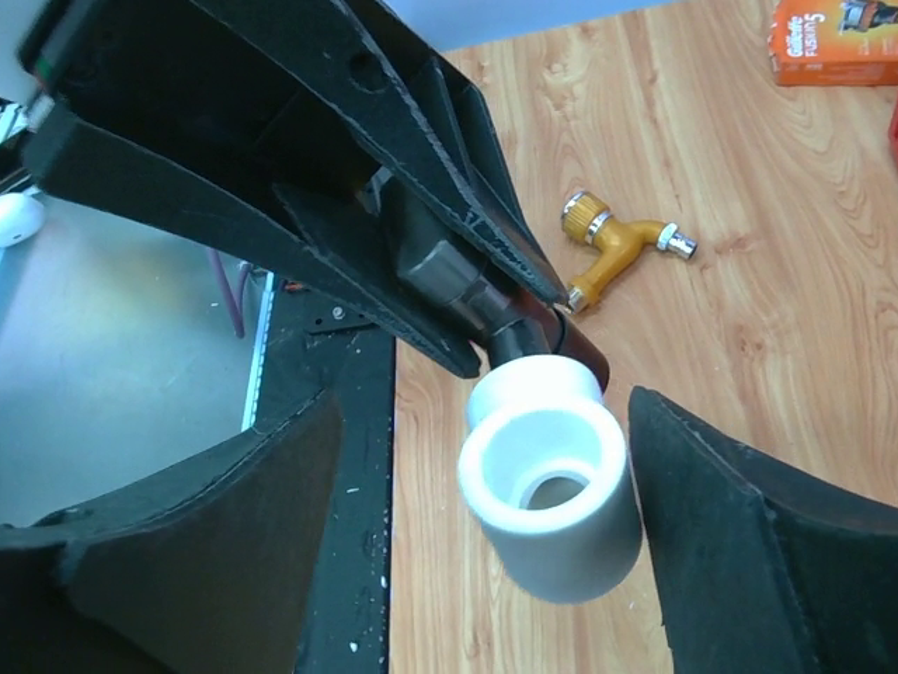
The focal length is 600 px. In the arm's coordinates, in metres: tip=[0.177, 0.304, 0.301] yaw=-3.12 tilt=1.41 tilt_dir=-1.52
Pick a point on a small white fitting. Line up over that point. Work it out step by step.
Small white fitting: pixel (543, 457)
Spot straight below the gripper: (554, 580)
Offset right in the image ≈ 0.021 m
Offset up in the image ≈ -0.017 m (measured in the arm's xy plane; from this camera angle, the point appears above the landing spot)
Image right, in the arm's axes = (cos(yaw), sin(yaw)) = (cos(-3.12), sin(-3.12)) = (-1.000, -0.022)
Image up, in the arm's axes = (-sin(yaw), cos(yaw)) = (0.022, -1.000)
Move = offset right × image right + offset up × image up = 0.021 × (-1.000, -0.022) + (-0.017) × (0.022, -1.000) = (-0.021, 0.017) m
Goal = tip + move = (0.177, 0.304) + (-0.021, 0.017) = (0.156, 0.321) m
Length of the move = √((-0.021)² + 0.017²) = 0.027 m
Lined up to begin with (within 0.02 m)? 0.027 ≥ 0.02, so no
